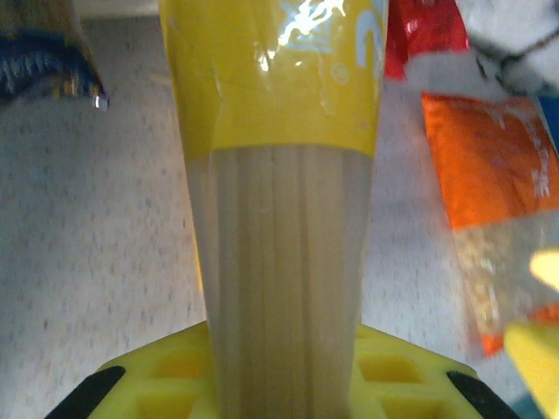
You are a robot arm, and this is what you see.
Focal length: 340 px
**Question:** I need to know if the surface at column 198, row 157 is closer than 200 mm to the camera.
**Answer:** Yep

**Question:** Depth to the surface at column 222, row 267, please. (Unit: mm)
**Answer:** About 62 mm

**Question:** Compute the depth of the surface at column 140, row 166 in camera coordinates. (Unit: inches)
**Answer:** About 9.8 in

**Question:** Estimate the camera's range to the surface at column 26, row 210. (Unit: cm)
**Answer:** About 21.3 cm

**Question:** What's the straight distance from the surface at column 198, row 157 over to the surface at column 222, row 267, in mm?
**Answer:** About 22 mm

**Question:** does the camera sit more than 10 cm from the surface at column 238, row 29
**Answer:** Nope

